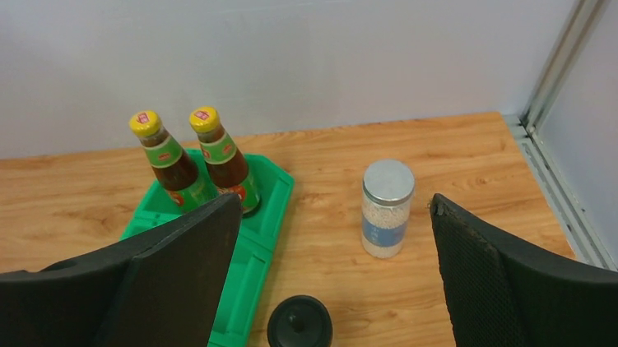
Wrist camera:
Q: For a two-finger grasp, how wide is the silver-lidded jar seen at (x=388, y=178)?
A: about 2.1 inches
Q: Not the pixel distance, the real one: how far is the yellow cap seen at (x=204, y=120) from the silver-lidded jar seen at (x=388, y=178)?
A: about 8.5 inches
